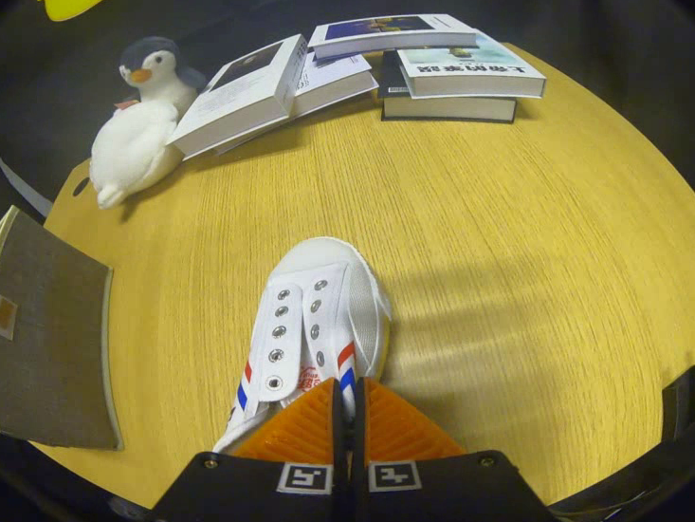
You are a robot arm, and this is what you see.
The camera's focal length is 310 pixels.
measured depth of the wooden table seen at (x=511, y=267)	22.6 cm.
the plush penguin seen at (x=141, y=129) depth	32.1 cm.
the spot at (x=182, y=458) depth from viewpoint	20.6 cm.
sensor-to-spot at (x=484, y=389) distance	18.9 cm.
